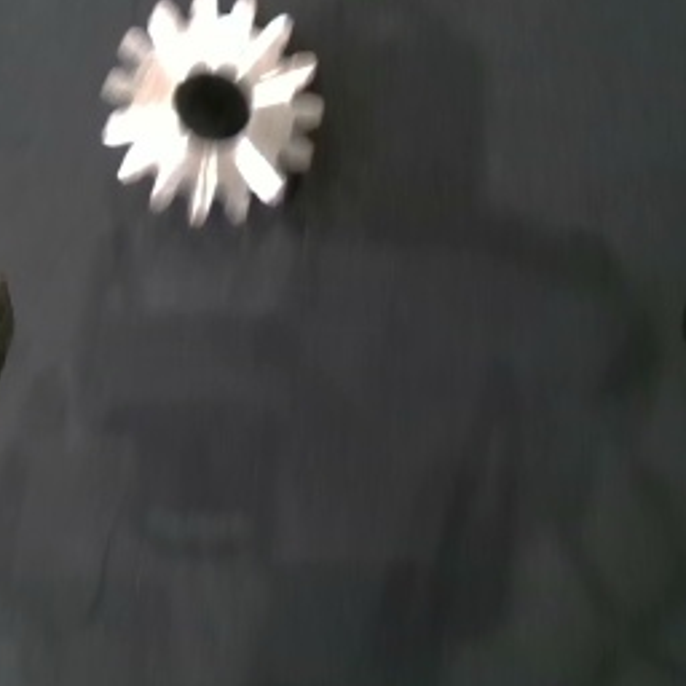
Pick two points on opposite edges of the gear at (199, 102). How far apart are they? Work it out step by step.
Physical size ≈ 4.1 cm
Endpoints: (108, 80), (308, 130)
Size in the image = sqrt((308 - 108)^2 + (130 - 80)^2) = 206 px
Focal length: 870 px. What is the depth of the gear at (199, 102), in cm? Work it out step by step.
Depth = focal length * physical size / size in the image = 870 * 4.1 / 206 = 17.3 cm
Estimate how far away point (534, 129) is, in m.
0.19
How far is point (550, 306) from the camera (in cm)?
19.6
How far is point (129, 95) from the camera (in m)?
0.17
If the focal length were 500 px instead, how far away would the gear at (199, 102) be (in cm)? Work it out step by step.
Depth = focal length * physical size / size in the image = 500 * 4.1 / 206 = 10.0 cm
